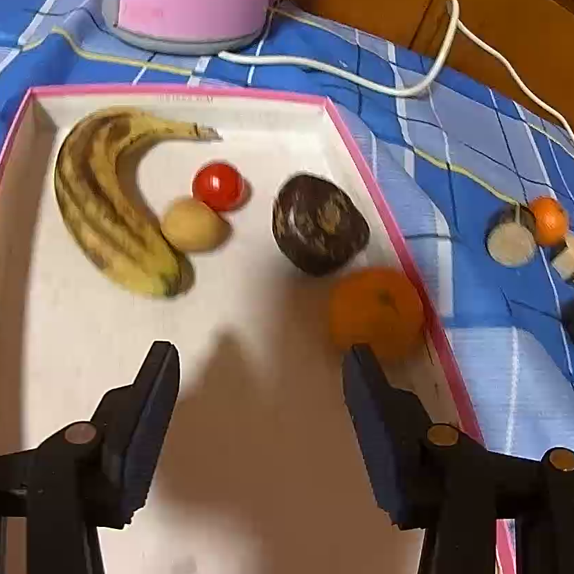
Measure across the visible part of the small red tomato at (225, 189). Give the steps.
Real span ≈ 2.5 cm
Endpoints: (197, 172), (241, 199)
Span in the image = √((241 - 197)² + (199 - 172)²) = 52 px
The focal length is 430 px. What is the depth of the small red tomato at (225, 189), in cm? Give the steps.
Depth = focal length × real span / span in the image = 430 × 2.5 / 52 = 20.7 cm
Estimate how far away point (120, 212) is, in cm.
17.1
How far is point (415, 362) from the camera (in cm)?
17.5
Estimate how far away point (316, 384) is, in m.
0.17
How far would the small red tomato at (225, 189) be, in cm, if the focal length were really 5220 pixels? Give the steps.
Depth = focal length × real span / span in the image = 5220 × 2.5 / 52 = 251.0 cm
